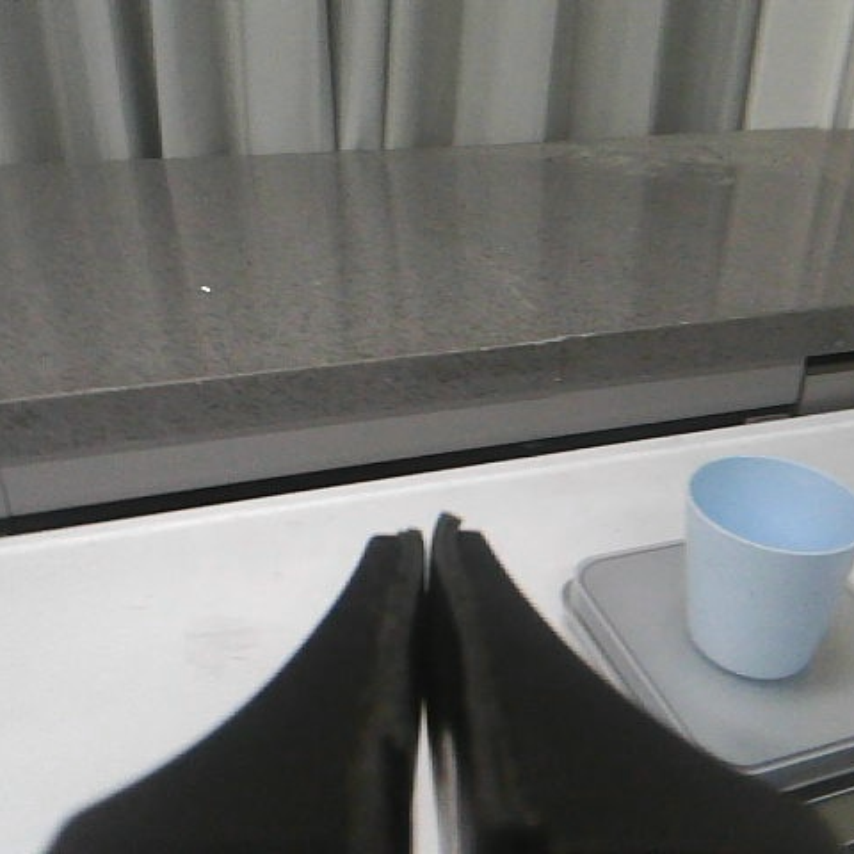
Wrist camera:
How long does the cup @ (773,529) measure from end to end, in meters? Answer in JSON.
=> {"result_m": 0.099}
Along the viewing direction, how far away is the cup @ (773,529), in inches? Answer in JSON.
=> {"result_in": 16.1}
